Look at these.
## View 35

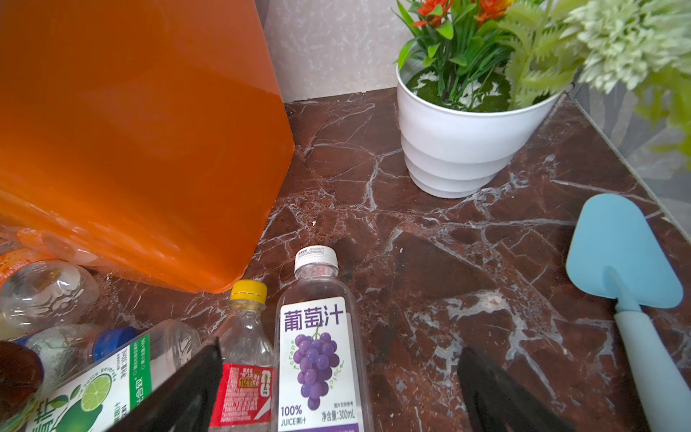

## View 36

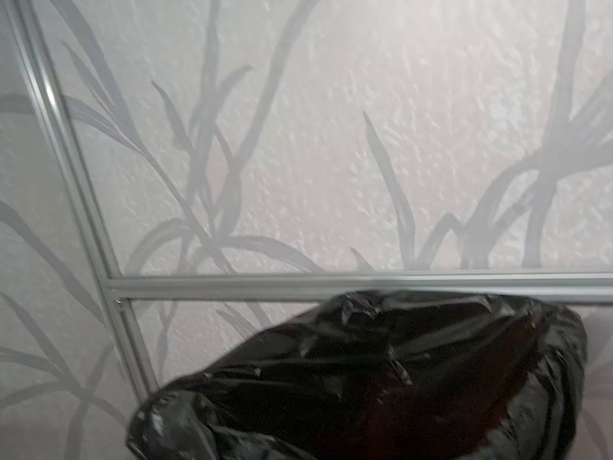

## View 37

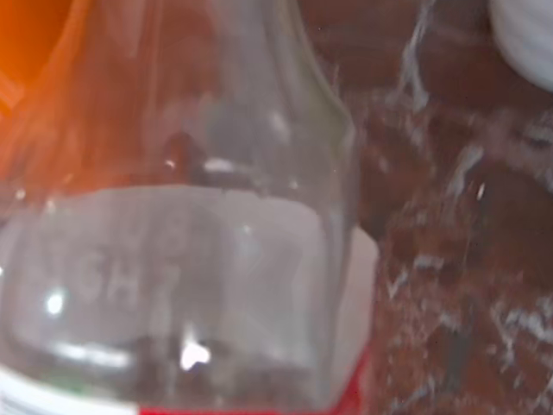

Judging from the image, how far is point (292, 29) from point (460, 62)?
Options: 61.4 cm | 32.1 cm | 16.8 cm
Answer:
32.1 cm
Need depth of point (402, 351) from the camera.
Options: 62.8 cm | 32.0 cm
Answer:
32.0 cm
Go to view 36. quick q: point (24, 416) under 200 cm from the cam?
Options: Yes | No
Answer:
Yes
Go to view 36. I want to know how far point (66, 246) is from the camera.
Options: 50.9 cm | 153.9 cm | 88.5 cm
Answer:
88.5 cm
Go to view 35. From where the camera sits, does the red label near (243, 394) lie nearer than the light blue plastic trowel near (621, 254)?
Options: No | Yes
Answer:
Yes
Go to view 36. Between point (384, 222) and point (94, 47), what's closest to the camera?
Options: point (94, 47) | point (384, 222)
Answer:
point (384, 222)
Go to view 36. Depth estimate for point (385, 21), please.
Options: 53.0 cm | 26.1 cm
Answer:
53.0 cm
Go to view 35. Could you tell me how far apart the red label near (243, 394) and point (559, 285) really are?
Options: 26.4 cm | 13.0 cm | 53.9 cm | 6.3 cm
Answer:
26.4 cm
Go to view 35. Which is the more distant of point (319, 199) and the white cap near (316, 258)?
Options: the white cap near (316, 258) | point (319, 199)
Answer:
point (319, 199)
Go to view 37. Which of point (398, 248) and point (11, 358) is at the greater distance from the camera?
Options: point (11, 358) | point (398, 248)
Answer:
point (398, 248)
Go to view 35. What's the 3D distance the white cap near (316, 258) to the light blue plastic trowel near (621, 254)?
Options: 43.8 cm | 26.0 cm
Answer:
26.0 cm
